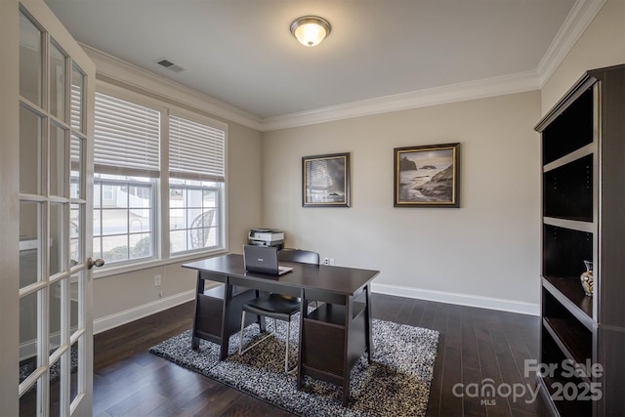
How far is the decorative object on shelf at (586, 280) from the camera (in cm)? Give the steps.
Edge pixels: (586, 260), (586, 295)
Physical span ≈ 19.8 cm
Apparent span = 295 − 260 = 35 px
Focal length ≈ 280 px
Depth = focal length × physical span ÷ apparent span = 280 × 19.8 ÷ 35 = 158.4 cm
